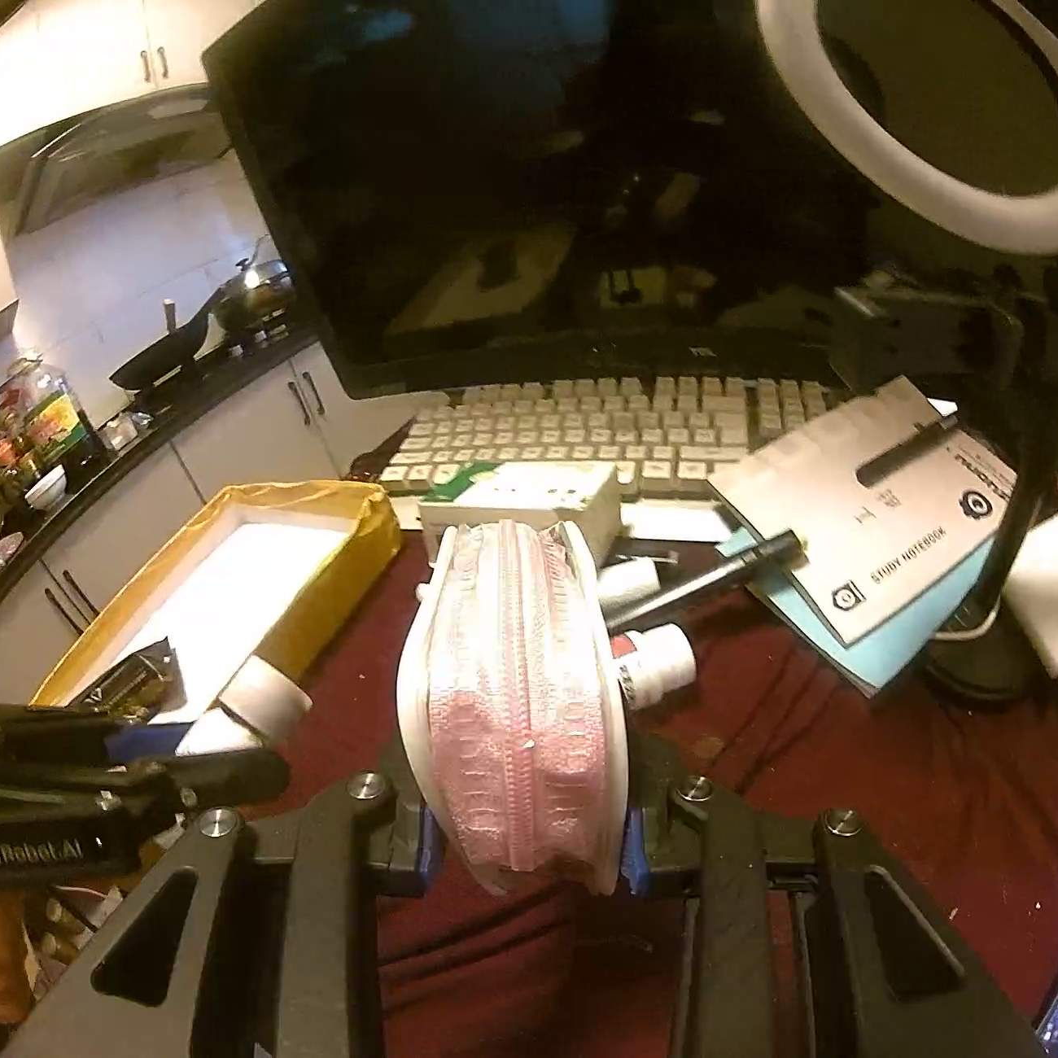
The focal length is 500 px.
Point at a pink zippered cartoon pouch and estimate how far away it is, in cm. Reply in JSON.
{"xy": [516, 692], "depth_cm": 7.9}
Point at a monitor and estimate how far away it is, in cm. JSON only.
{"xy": [573, 204], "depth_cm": 29.4}
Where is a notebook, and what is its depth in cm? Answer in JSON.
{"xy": [882, 530], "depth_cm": 22.0}
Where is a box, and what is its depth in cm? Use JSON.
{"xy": [337, 570], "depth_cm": 29.3}
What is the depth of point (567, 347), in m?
0.380
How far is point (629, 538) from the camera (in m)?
0.305
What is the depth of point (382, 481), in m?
0.388
